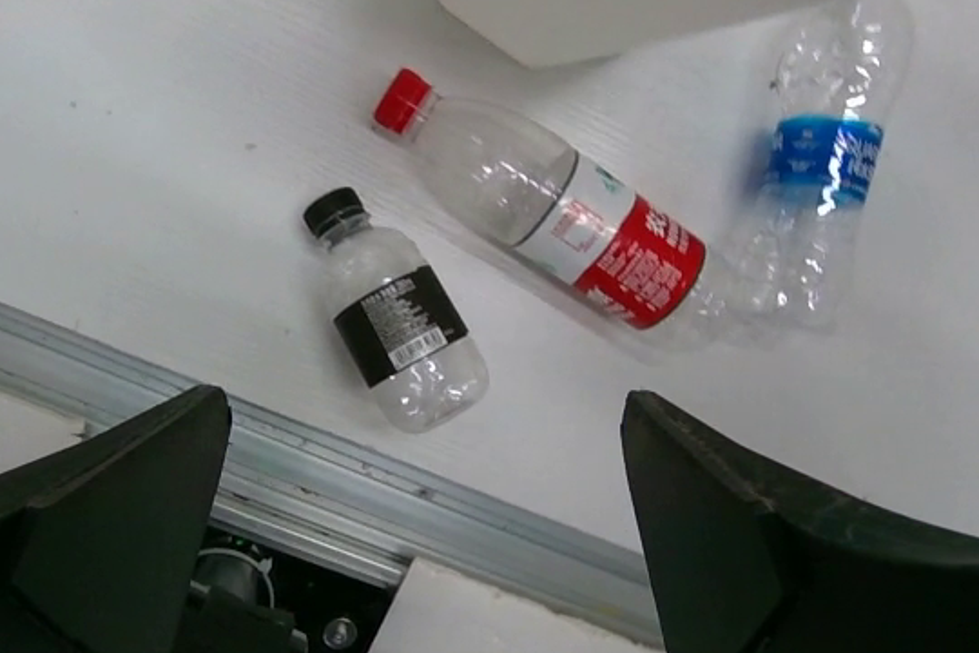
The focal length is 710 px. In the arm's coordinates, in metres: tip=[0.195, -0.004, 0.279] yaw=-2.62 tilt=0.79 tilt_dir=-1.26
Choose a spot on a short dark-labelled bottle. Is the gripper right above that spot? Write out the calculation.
Short dark-labelled bottle: pixel (401, 327)
Where the gripper would land: (352, 309)
Gap right in the image ≈ 0.023 m
Gap up in the image ≈ -0.008 m
Image right, in the arm's axes = (cos(yaw), sin(yaw)) = (cos(-2.62), sin(-2.62)) = (-0.867, -0.498)
Image up, in the arm's axes = (-sin(yaw), cos(yaw)) = (0.498, -0.867)
Move = gap right × image right + gap up × image up = 0.023 × (-0.867, -0.498) + (-0.008) × (0.498, -0.867) = (-0.024, -0.005) m
Goal = tip + move = (0.195, -0.004) + (-0.024, -0.005) = (0.171, -0.009) m
Distance to move = √((-0.024)² + (-0.005)²) = 0.025 m
Lined up (within 0.02 m)? 0.025 ≥ 0.02, so no
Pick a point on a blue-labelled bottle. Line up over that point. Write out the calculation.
Blue-labelled bottle: pixel (820, 173)
Where the gripper would land: (352, 309)
Gap right in the image ≈ 0.262 m
Gap up in the image ≈ 0.072 m
Image right, in the arm's axes = (cos(yaw), sin(yaw)) = (cos(-2.62), sin(-2.62)) = (-0.867, -0.498)
Image up, in the arm's axes = (-sin(yaw), cos(yaw)) = (0.498, -0.867)
Move = gap right × image right + gap up × image up = 0.262 × (-0.867, -0.498) + 0.072 × (0.498, -0.867) = (-0.191, -0.193) m
Goal = tip + move = (0.195, -0.004) + (-0.191, -0.193) = (0.004, -0.197) m
Distance to move = √((-0.191)² + (-0.193)²) = 0.272 m
Lined up before moving (within 0.02 m)? 0.272 ≥ 0.02, so no
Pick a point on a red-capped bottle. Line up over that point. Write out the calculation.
Red-capped bottle: pixel (553, 220)
Where the gripper would land: (352, 309)
Gap right in the image ≈ 0.102 m
Gap up in the image ≈ 0.045 m
Image right, in the arm's axes = (cos(yaw), sin(yaw)) = (cos(-2.62), sin(-2.62)) = (-0.867, -0.498)
Image up, in the arm's axes = (-sin(yaw), cos(yaw)) = (0.498, -0.867)
Move = gap right × image right + gap up × image up = 0.102 × (-0.867, -0.498) + 0.045 × (0.498, -0.867) = (-0.066, -0.090) m
Goal = tip + move = (0.195, -0.004) + (-0.066, -0.090) = (0.129, -0.094) m
Distance to move = √((-0.066)² + (-0.090)²) = 0.112 m
Lined up before moving (within 0.02 m)? 0.112 ≥ 0.02, so no
